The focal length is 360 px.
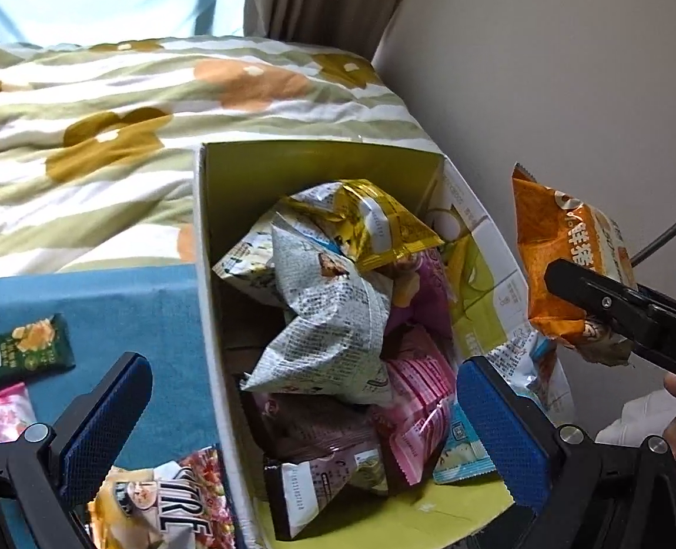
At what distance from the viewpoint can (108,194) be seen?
0.539 metres

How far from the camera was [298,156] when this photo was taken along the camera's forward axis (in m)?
0.307

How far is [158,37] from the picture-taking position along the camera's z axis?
0.907 metres

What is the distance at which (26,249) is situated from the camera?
45.0 centimetres

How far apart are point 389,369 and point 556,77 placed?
31.36 inches

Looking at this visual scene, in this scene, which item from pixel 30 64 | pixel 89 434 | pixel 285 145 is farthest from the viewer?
pixel 30 64

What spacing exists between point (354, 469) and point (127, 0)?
1.375 metres

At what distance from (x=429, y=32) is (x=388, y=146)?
3.211 ft

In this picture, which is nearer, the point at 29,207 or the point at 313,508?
the point at 313,508

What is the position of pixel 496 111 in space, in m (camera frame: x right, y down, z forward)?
(0.432, -0.424, 0.834)

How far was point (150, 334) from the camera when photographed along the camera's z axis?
0.986 ft

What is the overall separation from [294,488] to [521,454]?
17.0 cm

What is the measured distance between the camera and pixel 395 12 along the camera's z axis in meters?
1.114

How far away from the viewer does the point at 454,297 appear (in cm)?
36.7

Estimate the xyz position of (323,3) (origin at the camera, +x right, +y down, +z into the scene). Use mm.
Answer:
(-32, -975, 1046)

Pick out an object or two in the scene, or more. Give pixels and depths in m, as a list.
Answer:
- yellow box (318, 162): 0.318 m

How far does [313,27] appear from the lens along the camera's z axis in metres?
1.089

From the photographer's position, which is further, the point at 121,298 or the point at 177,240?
the point at 177,240
